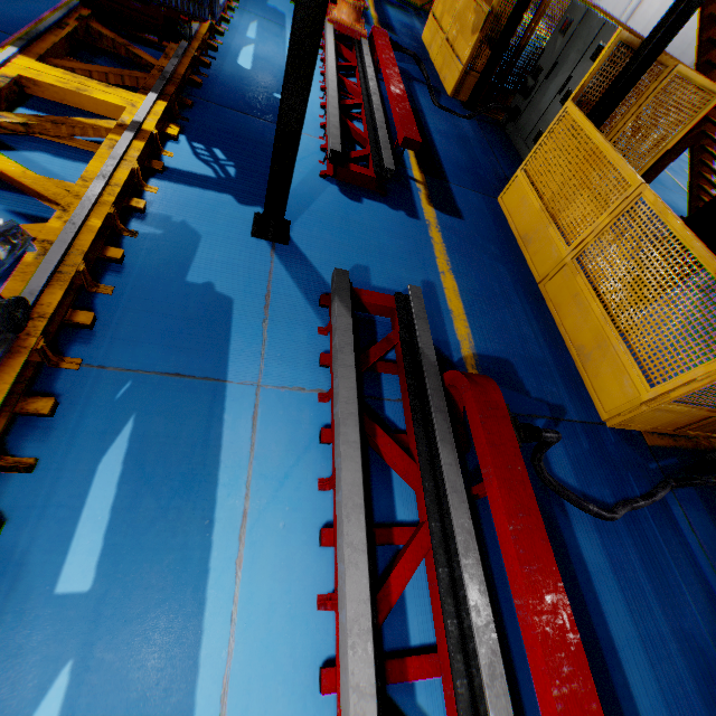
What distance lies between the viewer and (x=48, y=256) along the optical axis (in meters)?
2.34

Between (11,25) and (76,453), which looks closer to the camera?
(76,453)

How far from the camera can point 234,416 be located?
2445 millimetres

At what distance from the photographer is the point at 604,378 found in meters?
3.79

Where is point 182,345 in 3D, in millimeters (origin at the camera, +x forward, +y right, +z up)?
(2605, -1274, 94)

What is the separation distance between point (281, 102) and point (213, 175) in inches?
59.3

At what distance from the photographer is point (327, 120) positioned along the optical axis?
479cm

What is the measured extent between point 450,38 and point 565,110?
18.9 feet

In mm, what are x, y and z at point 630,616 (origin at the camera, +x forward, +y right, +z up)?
(2621, 1994, -1896)

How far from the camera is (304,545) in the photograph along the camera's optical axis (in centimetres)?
216

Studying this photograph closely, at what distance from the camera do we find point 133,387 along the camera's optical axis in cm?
233

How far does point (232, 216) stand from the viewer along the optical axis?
353 cm

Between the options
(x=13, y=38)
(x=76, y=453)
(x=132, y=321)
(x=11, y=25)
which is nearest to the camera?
(x=76, y=453)

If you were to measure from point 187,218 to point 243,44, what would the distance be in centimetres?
466

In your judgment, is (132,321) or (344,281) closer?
(132,321)

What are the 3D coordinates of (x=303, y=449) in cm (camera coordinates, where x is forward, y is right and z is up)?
(248, -38, -63)

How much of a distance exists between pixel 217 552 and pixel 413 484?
1.28 m

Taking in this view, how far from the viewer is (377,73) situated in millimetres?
7055

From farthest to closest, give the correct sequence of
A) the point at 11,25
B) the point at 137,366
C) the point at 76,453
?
the point at 11,25
the point at 137,366
the point at 76,453

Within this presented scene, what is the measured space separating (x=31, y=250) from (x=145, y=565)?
172cm

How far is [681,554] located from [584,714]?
233cm

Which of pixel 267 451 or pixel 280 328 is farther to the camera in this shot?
pixel 280 328

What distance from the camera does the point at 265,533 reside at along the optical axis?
2.12 metres
